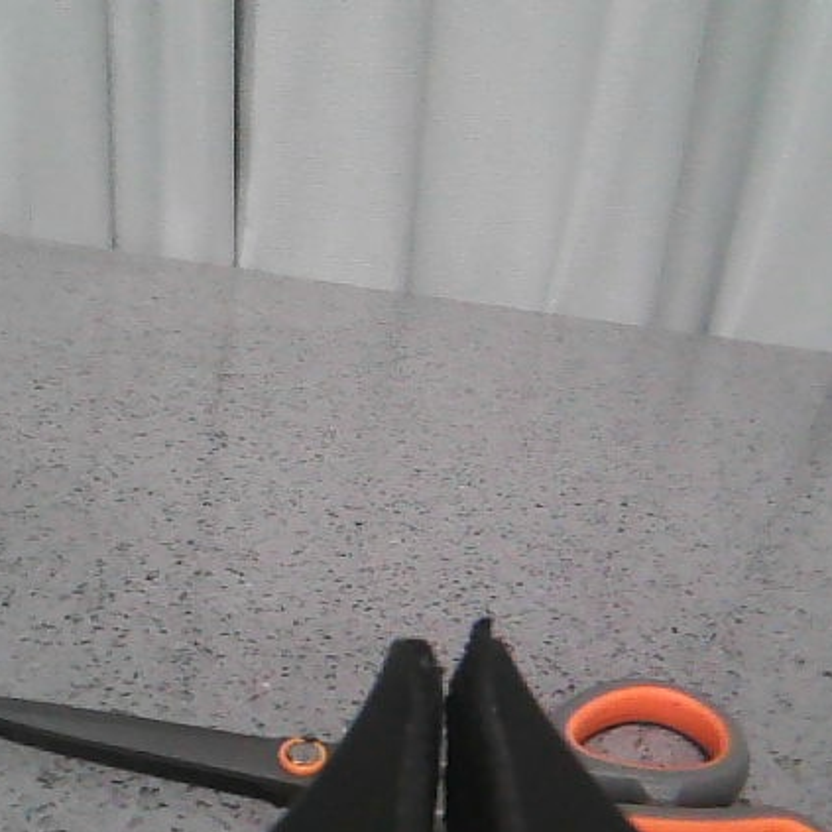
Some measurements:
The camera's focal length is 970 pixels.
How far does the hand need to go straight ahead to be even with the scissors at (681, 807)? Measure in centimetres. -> approx. 7.9 cm
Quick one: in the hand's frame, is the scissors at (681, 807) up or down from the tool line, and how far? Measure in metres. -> down: 0.085 m
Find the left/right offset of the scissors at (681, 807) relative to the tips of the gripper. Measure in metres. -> right: 0.054 m
